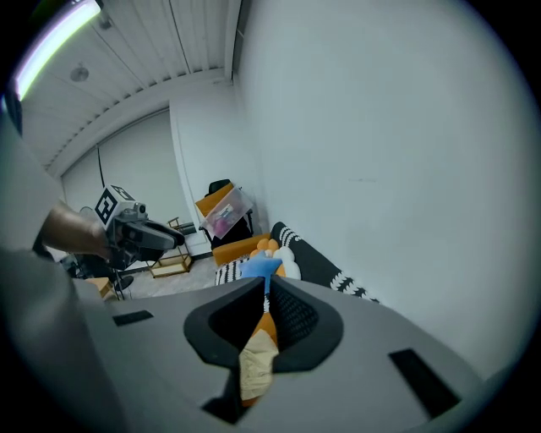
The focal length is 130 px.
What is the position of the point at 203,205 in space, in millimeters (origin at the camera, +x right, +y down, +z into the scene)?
(-845, -119, 1506)

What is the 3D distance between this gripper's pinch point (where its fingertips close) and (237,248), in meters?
1.13

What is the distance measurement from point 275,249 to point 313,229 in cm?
48.2

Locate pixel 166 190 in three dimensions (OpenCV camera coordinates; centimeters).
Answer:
(-166.4, -38.1, 169.5)

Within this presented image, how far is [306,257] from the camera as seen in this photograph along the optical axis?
697 mm

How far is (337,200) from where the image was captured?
1.444 ft

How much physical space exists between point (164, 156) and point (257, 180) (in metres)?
1.55

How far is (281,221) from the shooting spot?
1.19 metres

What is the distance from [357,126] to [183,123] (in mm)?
2172

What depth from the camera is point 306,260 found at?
0.69m

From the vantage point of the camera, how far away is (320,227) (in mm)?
587

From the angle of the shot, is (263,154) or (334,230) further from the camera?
(263,154)

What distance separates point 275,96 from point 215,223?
4.292 ft

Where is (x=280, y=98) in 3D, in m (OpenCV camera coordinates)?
(0.060, -0.691, 0.605)

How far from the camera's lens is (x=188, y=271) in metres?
1.66

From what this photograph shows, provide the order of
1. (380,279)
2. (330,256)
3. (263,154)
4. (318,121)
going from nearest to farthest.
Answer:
(380,279) < (318,121) < (330,256) < (263,154)

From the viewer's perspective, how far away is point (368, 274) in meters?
0.34

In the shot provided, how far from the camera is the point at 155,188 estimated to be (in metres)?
1.63

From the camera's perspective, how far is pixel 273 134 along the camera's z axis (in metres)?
0.85

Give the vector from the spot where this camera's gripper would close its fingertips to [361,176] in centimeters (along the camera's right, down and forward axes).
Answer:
(27.2, -16.4, 21.1)

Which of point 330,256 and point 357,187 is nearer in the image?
point 357,187

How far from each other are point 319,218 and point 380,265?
0.33m

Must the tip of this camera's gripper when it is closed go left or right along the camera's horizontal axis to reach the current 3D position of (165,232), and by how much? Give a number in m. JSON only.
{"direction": "left", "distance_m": 0.230}

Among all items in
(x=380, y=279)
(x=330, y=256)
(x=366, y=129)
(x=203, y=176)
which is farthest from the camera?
(x=203, y=176)

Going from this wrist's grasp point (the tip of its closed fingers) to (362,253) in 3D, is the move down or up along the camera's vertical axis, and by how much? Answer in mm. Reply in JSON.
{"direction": "down", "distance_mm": 78}

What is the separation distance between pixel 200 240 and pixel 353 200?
216.7 cm

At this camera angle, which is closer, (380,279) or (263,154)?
(380,279)
